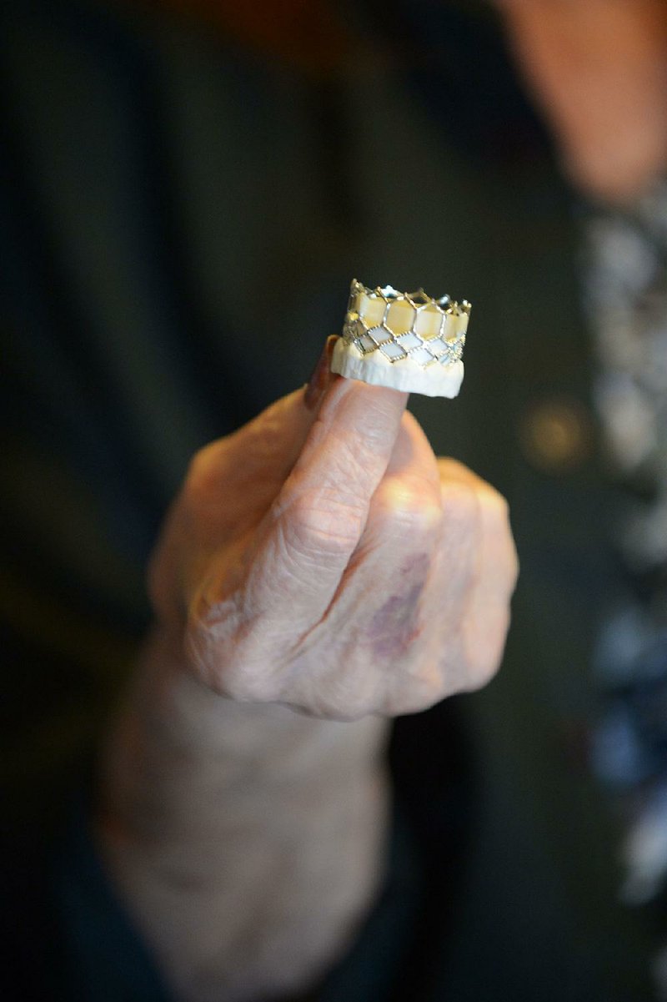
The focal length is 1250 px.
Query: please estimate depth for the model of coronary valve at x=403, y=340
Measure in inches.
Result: The model of coronary valve at x=403, y=340 lies at roughly 10.9 inches from the camera.
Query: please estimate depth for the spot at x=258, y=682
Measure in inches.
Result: The spot at x=258, y=682 lies at roughly 11.7 inches from the camera.
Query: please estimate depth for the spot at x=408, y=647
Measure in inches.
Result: The spot at x=408, y=647 lies at roughly 12.0 inches from the camera.
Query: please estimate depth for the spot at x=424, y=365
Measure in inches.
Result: The spot at x=424, y=365 lies at roughly 11.0 inches from the camera.
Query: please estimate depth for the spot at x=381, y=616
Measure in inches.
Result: The spot at x=381, y=616 lies at roughly 11.7 inches from the camera.
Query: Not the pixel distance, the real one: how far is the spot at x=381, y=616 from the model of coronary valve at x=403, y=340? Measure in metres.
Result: The real-world distance between the spot at x=381, y=616 and the model of coronary valve at x=403, y=340 is approximately 0.066 metres.
